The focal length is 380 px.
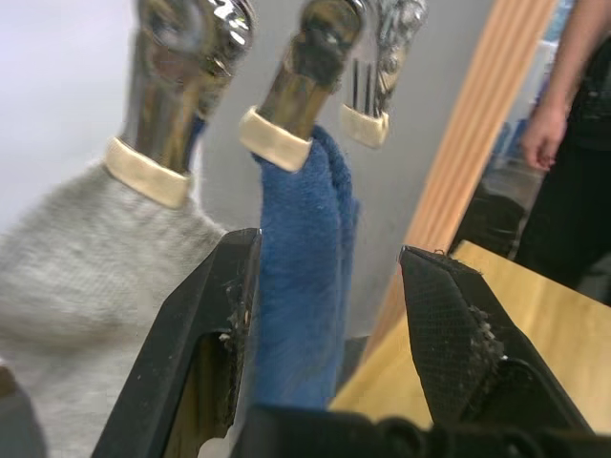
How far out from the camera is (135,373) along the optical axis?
58 millimetres

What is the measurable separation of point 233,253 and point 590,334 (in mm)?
413

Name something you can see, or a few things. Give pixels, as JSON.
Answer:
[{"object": "clipped blue sock", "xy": [301, 277]}, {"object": "light grey sock", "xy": [85, 259]}]

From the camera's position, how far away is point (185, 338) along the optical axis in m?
0.062

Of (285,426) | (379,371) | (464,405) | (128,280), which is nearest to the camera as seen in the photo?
(285,426)

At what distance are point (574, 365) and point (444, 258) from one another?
0.328 meters

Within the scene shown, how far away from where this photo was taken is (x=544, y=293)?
0.407 meters

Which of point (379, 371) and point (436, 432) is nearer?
point (436, 432)

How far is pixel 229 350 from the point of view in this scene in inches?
2.53

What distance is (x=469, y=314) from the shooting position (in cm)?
6.9

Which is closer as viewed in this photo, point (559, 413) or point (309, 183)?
point (559, 413)

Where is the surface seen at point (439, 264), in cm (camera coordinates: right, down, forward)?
(3.0, 0.9, 8.5)

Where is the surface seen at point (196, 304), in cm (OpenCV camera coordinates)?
(-2.0, 1.4, 6.8)

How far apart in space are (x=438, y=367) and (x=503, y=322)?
1.7cm

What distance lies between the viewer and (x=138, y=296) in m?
0.099

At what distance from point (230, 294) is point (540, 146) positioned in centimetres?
90.1

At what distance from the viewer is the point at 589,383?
1.011 feet

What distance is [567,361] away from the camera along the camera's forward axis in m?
0.326
